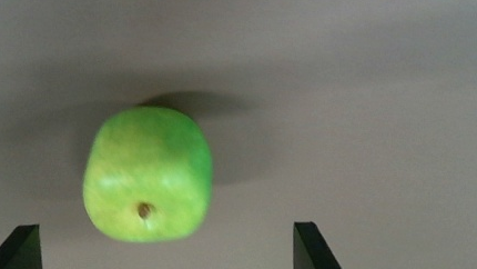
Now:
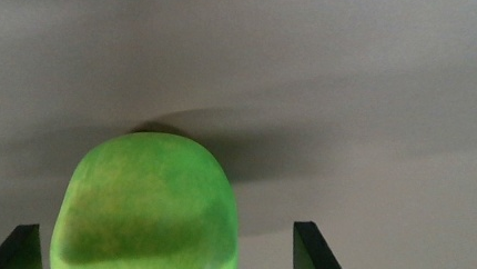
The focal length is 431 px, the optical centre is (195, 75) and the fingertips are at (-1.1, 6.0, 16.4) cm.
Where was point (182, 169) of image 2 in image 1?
[175, 132]
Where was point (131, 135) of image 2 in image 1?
[138, 108]
